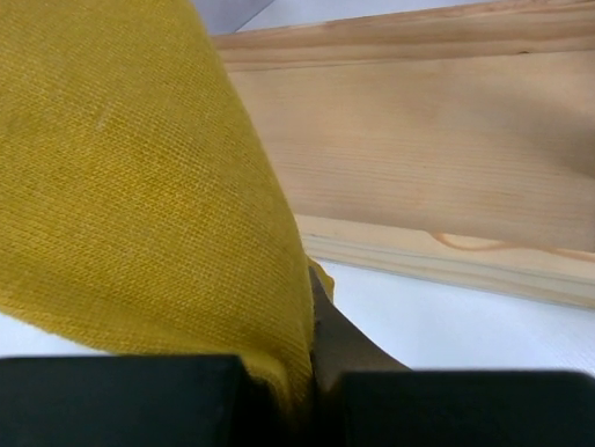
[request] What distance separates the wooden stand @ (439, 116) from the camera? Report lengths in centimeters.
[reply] Roughly 40.2 centimetres.
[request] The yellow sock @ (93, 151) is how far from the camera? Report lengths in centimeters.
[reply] Somewhere near 6.9 centimetres.
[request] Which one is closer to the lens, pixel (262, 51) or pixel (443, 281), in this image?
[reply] It's pixel (443, 281).
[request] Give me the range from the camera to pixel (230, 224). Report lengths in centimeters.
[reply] The camera is 7.7 centimetres from pixel (230, 224).
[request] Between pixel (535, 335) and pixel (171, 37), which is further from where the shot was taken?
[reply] Looks like pixel (535, 335).
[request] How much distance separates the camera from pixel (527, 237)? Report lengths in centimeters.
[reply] Its depth is about 32.0 centimetres.
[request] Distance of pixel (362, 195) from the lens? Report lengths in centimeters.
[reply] Approximately 39.6 centimetres.
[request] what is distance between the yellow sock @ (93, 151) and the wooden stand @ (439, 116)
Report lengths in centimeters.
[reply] Around 37.8 centimetres.
